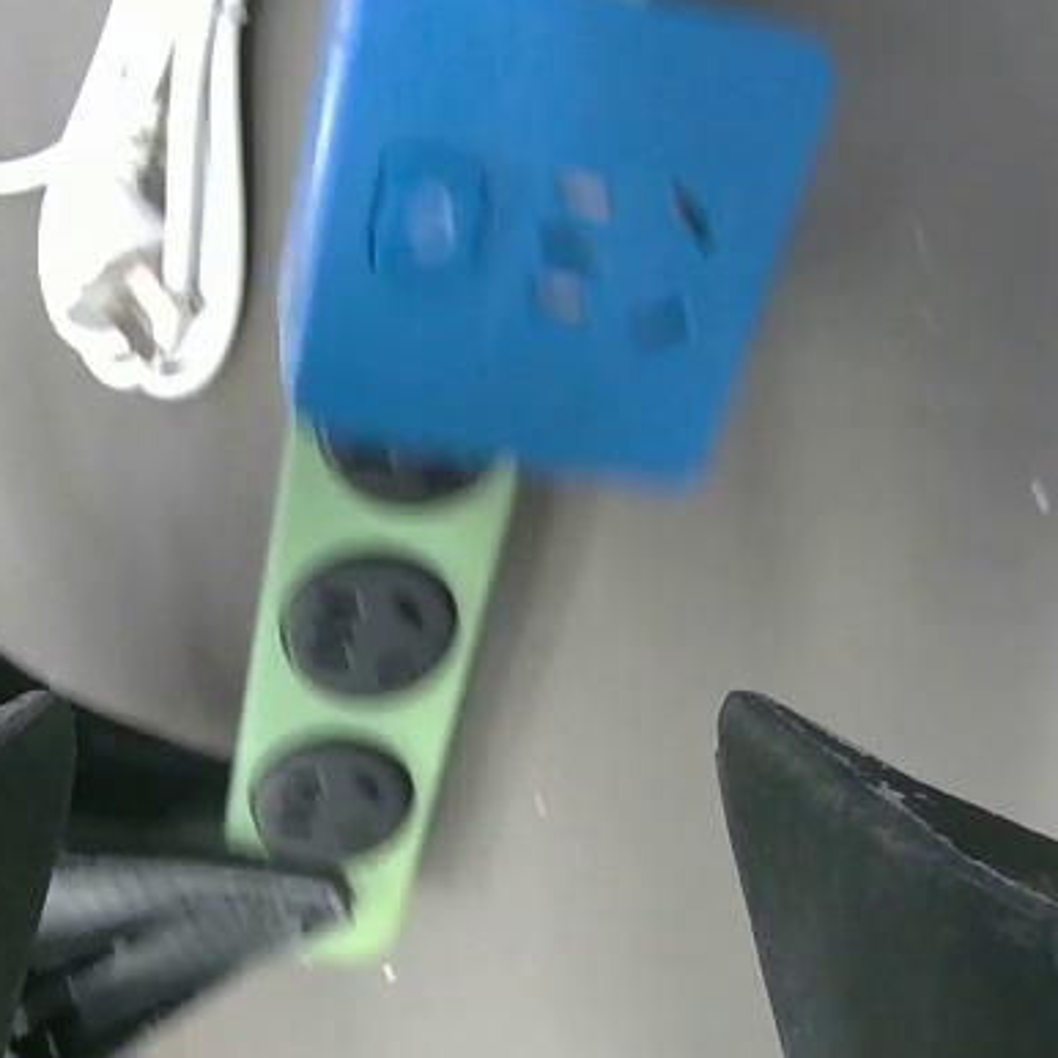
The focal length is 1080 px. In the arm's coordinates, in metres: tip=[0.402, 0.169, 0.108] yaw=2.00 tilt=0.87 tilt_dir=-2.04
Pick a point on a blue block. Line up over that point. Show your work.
Blue block: at (552, 174)
Going straight down, the gripper lands at: (665, 584)
Gap right in the image: about 0.019 m, ignoring height (the point only appears left of the landing spot because of the viewpoint)
Gap up in the image: about 0.070 m
Image right, in the arm's axes = (cos(yaw), sin(yaw)) = (cos(2.00), sin(2.00)) = (-0.416, 0.909)
Image up, in the arm's axes = (-sin(yaw), cos(yaw)) = (-0.909, -0.416)
Move = gap right * image right + gap up * image up = 0.019 * (-0.416, 0.909) + 0.070 * (-0.909, -0.416) = (-0.072, -0.012) m
Target = tip + move = (0.402, 0.169) + (-0.072, -0.012) = (0.330, 0.157) m
Distance to move = sqrt((-0.072)^2 + (-0.012)^2) = 0.073 m
Already lined up (within 0.02 m)? 0.073 >= 0.02, so no
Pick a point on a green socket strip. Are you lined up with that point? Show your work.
Green socket strip: at (382, 560)
Going straight down, the gripper lands at: (665, 584)
Gap right in the image: about -0.043 m
Gap up in the image: about 0.007 m
Image right, in the arm's axes = (cos(yaw), sin(yaw)) = (cos(2.00), sin(2.00)) = (-0.416, 0.909)
Image up, in the arm's axes = (-sin(yaw), cos(yaw)) = (-0.909, -0.416)
Move = gap right * image right + gap up * image up = -0.043 * (-0.416, 0.909) + 0.007 * (-0.909, -0.416) = (0.012, -0.042) m
Target = tip + move = (0.402, 0.169) + (0.012, -0.042) = (0.414, 0.127) m
Distance to move = sqrt(0.012^2 + (-0.042)^2) = 0.044 m
Lined up (within 0.02 m)? 0.044 >= 0.02, so no
